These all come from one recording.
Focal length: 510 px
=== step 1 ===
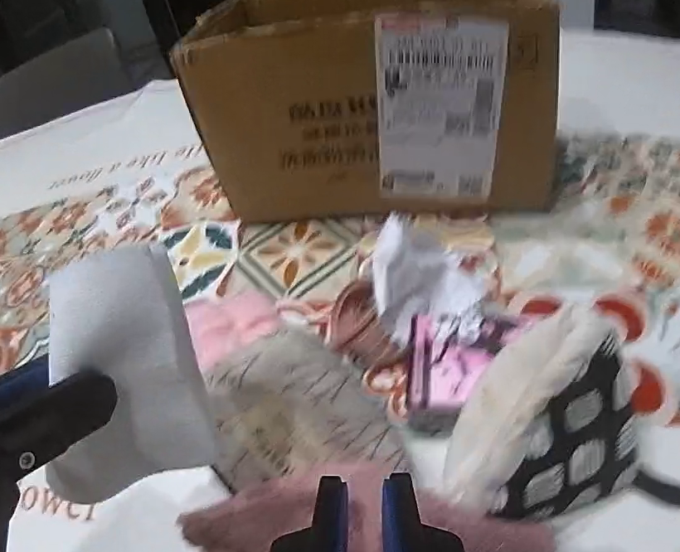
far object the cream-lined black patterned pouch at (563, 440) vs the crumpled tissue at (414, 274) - the crumpled tissue
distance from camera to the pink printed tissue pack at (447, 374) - 9.1 inches
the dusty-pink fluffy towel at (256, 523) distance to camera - 7.5 inches
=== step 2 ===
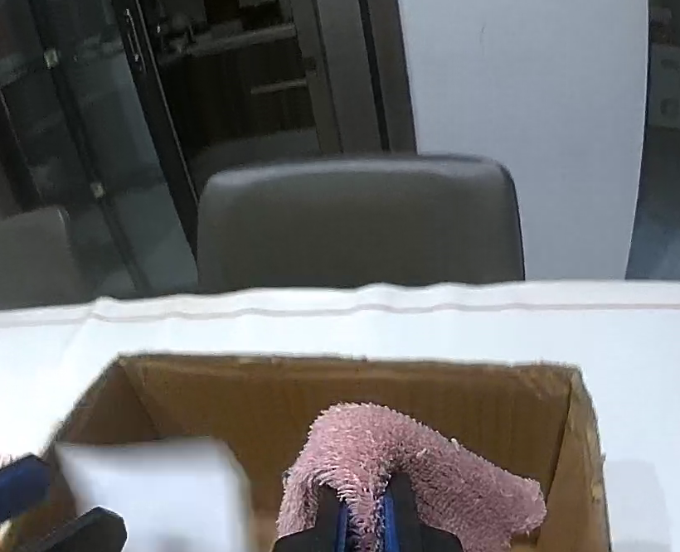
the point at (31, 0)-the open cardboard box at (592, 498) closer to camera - the open cardboard box at (592, 498)
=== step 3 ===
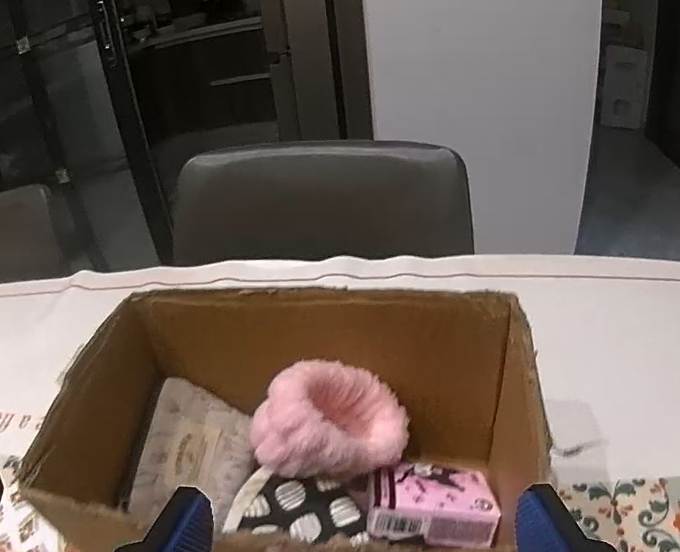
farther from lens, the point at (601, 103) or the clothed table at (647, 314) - the point at (601, 103)
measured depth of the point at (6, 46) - 52.8 inches
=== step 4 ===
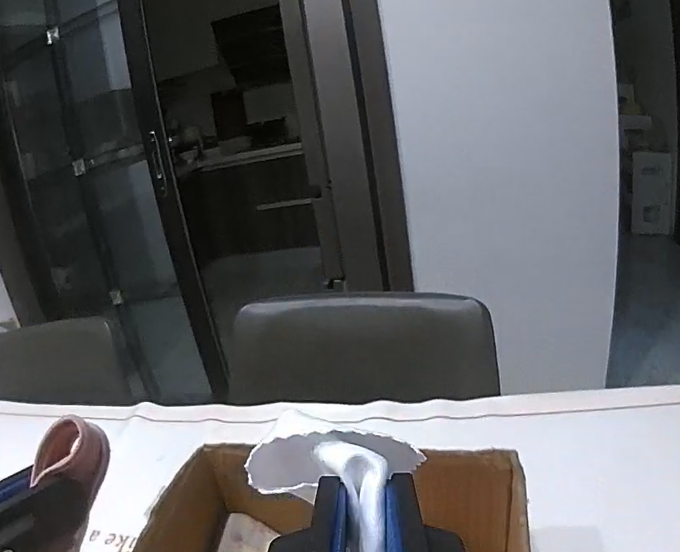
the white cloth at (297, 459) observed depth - 4.8 inches
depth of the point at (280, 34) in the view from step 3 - 56.4 inches
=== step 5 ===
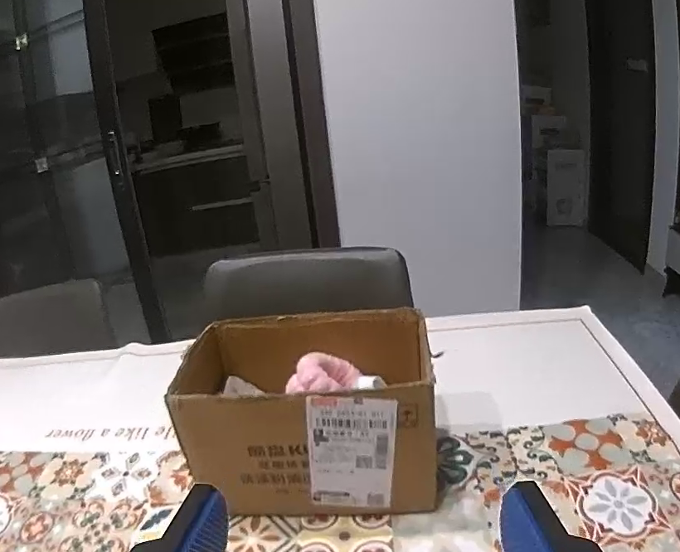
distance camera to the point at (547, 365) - 26.0 inches
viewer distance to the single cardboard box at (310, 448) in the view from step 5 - 16.6 inches
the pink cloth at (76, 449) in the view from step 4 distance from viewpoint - 5.6 inches
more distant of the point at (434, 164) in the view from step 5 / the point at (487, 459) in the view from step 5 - the point at (434, 164) in the view from step 5
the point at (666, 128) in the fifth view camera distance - 88.2 inches
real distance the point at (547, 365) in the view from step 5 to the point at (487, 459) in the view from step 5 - 8.5 inches
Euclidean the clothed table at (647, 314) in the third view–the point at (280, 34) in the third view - 52.8 inches
